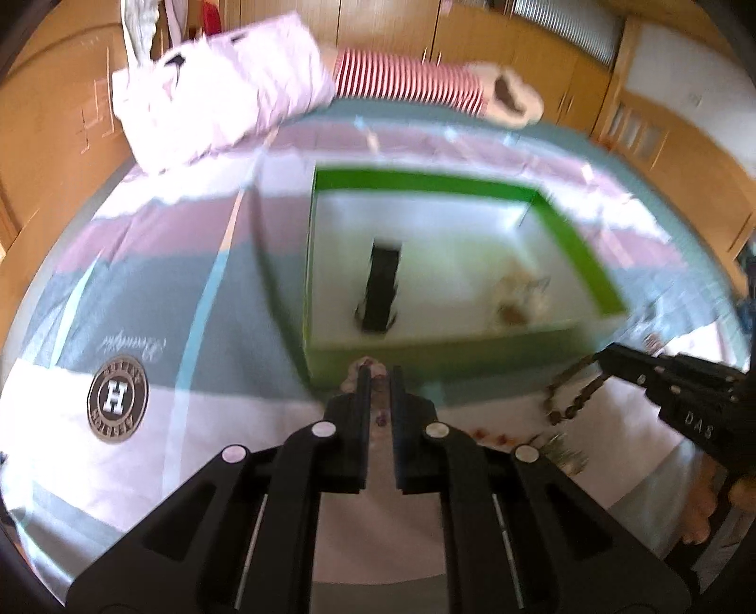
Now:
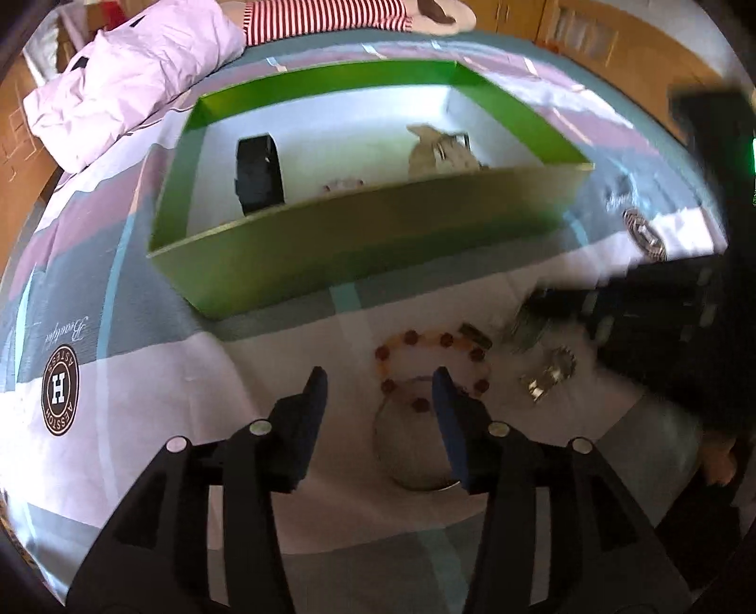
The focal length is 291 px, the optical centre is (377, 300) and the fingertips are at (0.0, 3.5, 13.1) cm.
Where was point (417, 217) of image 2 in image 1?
[506, 350]
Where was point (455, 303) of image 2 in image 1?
[514, 411]
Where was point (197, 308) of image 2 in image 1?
[311, 378]
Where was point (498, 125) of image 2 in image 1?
[560, 254]
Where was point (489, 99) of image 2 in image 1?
[558, 231]
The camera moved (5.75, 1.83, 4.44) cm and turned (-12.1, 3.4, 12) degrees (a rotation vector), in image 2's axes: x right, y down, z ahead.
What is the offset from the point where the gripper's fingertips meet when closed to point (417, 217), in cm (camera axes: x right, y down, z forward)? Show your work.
Same point in image 1: (506, 350)
Lens distortion: too large to triangulate
Depth by eye ≈ 14.2 cm
Right of the camera ≈ 2.0 cm
Down from the camera ≈ -4.2 cm
From the fingertips = (right, down, depth) - fingertips = (2.0, -4.2, 14.2) - (0.0, 3.5, 13.1) = (2.0, -7.7, 1.1) cm
If I closed now, would that point be between the fingertips? no
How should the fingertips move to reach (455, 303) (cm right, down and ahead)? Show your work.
Same point in image 1: (514, 411)
Lens distortion: too large to triangulate
Depth by eye ≈ 17.1 cm
Right of the camera = (x - centre x) * depth / focal length = (455 - 377) * 17.1 / 291 = 4.6 cm
Down from the camera = (y - centre y) * depth / focal length = (303 - 300) * 17.1 / 291 = 0.2 cm
From the fingertips = (right, down, depth) - fingertips = (4.6, 0.2, 17.1) - (0.0, 3.5, 13.1) = (4.6, -3.3, 4.0) cm
If I closed now, would that point be between the fingertips? no
